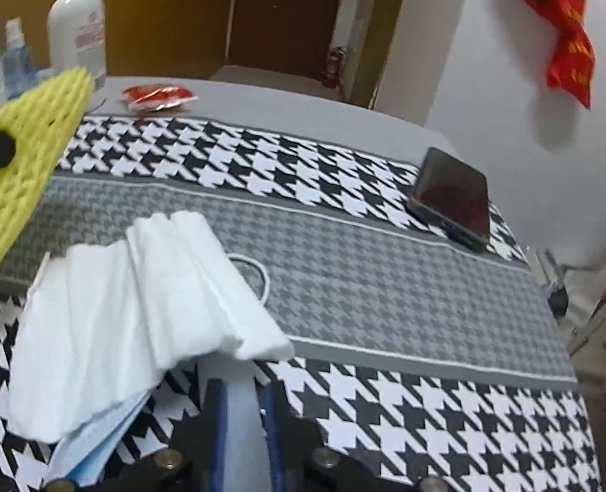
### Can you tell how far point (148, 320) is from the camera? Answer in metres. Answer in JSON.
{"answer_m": 0.124}

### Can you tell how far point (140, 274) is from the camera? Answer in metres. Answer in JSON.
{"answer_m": 0.141}

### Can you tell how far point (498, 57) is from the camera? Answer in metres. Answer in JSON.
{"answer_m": 0.995}

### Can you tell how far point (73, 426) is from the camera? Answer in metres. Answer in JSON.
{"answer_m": 0.092}

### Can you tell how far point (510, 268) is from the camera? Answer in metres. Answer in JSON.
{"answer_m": 0.267}

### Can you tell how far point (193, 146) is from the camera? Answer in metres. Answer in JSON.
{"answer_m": 0.288}

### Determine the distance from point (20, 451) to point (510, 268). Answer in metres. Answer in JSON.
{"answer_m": 0.345}

